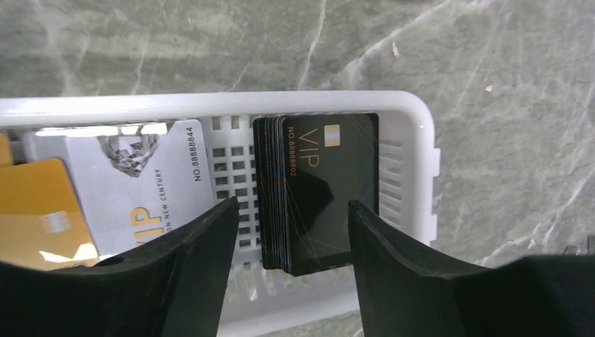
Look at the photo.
### Using camera axes x forward, y left, z up, what displacement in cm would take the gripper's fingertips to the orange-gold card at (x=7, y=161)?
(-2.9, 11.2, 2.1)

